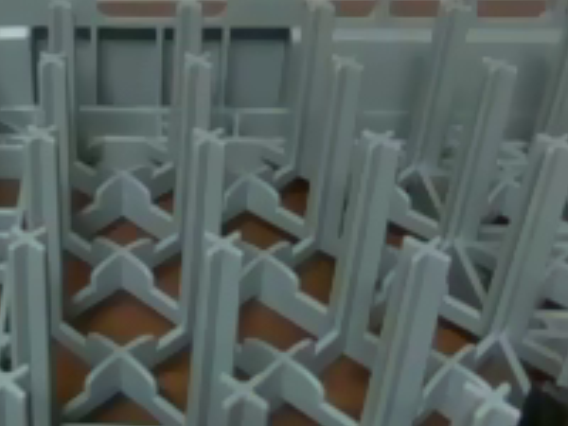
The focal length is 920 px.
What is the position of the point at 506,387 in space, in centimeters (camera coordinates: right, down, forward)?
(6.6, 5.4, 32.4)

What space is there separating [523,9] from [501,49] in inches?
7.53

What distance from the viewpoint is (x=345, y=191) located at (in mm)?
388

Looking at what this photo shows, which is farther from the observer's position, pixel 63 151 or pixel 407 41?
pixel 407 41

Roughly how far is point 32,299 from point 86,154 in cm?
17.6

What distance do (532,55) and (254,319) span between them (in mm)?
169

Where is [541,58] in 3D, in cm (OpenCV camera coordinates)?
(10.3, -6.6, 42.2)

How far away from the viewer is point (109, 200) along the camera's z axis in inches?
15.12

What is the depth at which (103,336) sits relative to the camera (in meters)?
0.333

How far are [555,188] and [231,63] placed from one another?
164 mm

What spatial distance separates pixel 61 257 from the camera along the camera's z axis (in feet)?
1.063

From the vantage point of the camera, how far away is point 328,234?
15.18 inches

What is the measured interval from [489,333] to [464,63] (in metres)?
0.133

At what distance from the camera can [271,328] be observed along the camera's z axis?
13.81 inches

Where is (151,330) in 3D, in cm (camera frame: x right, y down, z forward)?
(-4.8, 4.2, 33.5)

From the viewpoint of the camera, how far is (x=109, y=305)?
1.133 ft

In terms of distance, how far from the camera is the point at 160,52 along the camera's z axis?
42.4cm

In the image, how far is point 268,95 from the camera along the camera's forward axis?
0.435 m

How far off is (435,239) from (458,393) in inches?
3.65
